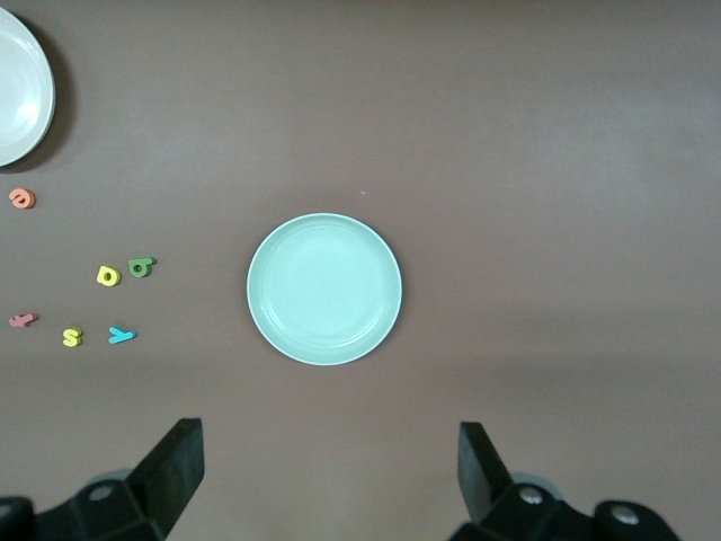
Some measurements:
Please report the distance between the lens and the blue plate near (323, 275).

That's 57.6 cm.

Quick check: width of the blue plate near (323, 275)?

Best guess: 19.9 cm.

